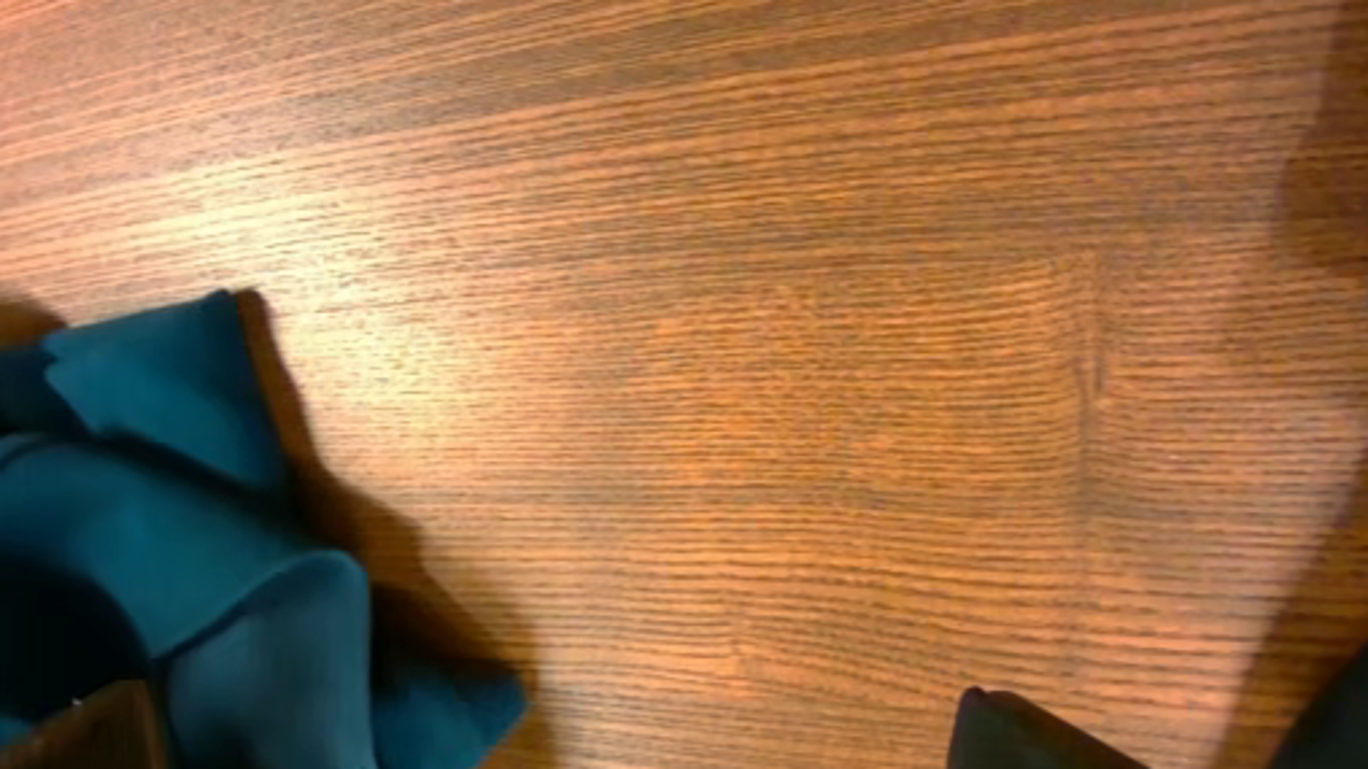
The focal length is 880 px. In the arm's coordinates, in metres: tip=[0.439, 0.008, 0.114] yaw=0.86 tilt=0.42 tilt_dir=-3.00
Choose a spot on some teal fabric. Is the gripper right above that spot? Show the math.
Teal fabric: at (9, 522)
Where the gripper would land: (742, 480)
Offset right in the image ≈ -0.192 m
Offset up in the image ≈ -0.019 m
Image right, in the arm's axes = (cos(yaw), sin(yaw)) = (cos(0.86), sin(0.86)) = (0.652, 0.758)
Image up, in the arm's axes = (-sin(yaw), cos(yaw)) = (-0.758, 0.652)
Move = offset right × image right + offset up × image up = -0.192 × (0.652, 0.758) + (-0.019) × (-0.758, 0.652) = (-0.111, -0.158) m
New position = tip + move = (0.439, 0.008) + (-0.111, -0.158) = (0.328, -0.150) m
Distance to move = √((-0.111)² + (-0.158)²) = 0.193 m
Lined up (within 0.02 m)? 0.193 ≥ 0.02, so no
